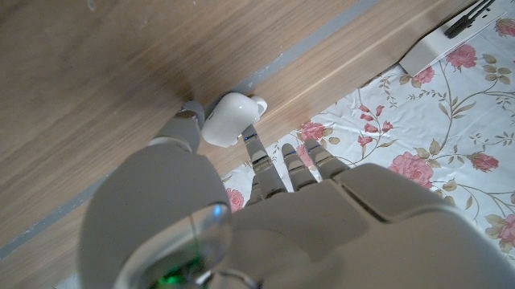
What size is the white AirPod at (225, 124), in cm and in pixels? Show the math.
Physical size: about 5.8 cm
Endpoints: (208, 142), (251, 97)
Size in the image = sqrt((251 - 208)^2 + (142 - 97)^2) = 62 px
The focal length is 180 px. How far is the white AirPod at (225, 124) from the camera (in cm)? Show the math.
Depth = focal length * physical size / size in the image = 180 * 5.8 / 62 = 16.8 cm
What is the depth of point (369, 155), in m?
0.379
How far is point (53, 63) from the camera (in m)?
0.073
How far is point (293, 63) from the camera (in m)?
0.171
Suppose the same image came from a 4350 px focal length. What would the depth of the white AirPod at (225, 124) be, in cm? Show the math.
Depth = focal length * physical size / size in the image = 4350 * 5.8 / 62 = 406.9 cm
